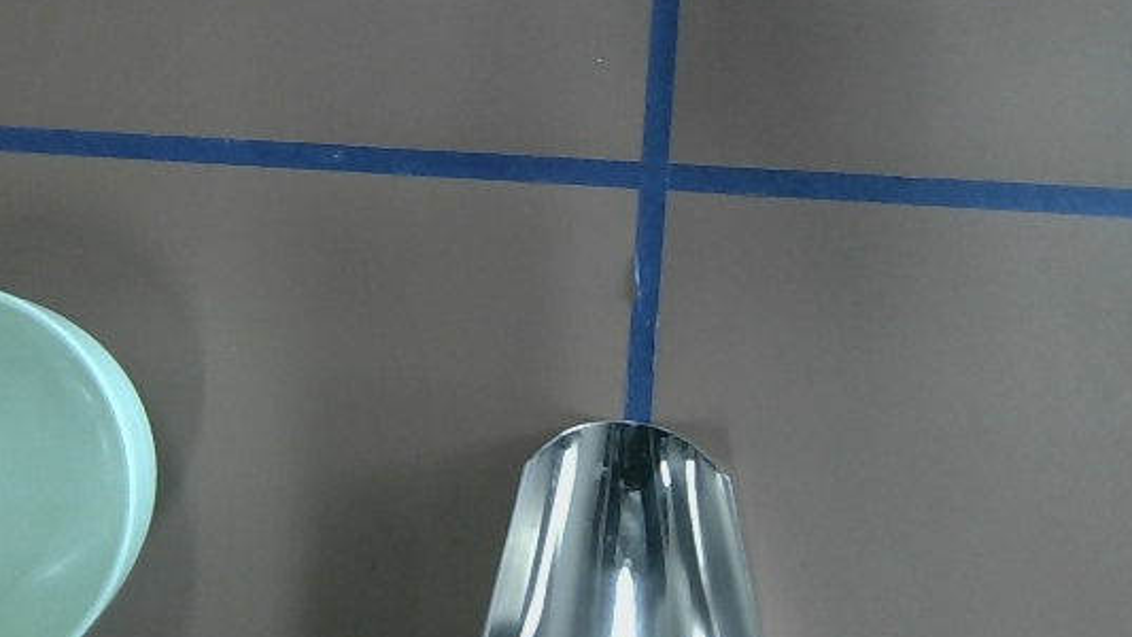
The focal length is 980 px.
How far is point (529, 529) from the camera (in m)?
0.34
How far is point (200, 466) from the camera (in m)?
0.37
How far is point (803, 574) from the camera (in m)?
0.35
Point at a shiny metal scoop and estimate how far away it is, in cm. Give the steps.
Pixel: (614, 621)
Opposite edges: (493, 595), (752, 595)
Apparent size = 752 − 493 = 259 px
Physical size ≈ 8.9 cm
Depth = focal length × physical size ÷ apparent size = 980 × 8.9 ÷ 259 = 33.7 cm
